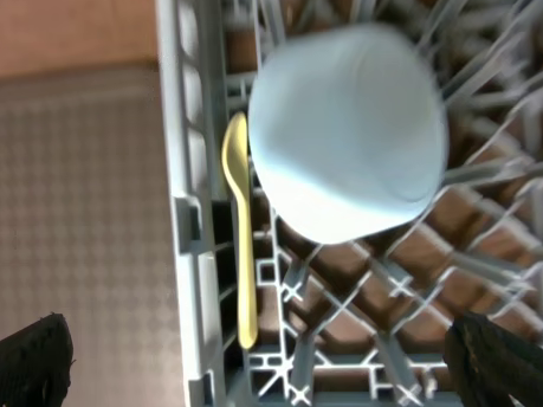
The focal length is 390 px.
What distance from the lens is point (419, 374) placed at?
0.882 feet

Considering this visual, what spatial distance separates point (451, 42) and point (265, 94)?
6.25 inches

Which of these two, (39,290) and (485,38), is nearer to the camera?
(485,38)

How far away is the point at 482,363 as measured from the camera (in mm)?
79

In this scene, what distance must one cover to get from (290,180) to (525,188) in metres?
0.174

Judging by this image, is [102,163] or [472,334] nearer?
[472,334]

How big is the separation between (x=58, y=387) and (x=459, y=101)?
273 millimetres

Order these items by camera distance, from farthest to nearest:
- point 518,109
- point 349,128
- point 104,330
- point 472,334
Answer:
point 104,330
point 518,109
point 349,128
point 472,334

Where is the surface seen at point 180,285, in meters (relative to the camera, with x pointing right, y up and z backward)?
(-0.047, -0.043, -0.197)

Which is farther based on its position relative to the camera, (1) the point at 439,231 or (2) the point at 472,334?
(1) the point at 439,231

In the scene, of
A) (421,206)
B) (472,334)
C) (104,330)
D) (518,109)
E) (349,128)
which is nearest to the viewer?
(472,334)

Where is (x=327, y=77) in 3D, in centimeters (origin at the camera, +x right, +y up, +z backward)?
(2.4, 5.6, -17.1)

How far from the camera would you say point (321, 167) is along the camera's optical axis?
17.3cm

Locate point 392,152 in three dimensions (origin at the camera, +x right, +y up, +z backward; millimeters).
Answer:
(56, 24, -181)

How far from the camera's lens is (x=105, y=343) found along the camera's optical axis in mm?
304

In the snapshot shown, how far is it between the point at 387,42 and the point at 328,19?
10.3 centimetres

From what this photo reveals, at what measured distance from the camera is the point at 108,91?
30.8cm

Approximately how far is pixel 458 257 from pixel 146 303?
0.230m

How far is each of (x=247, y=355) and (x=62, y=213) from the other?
0.626ft

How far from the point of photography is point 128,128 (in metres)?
0.306

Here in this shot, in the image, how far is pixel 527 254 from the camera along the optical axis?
268mm

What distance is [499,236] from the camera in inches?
10.68

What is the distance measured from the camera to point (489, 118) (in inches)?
10.40
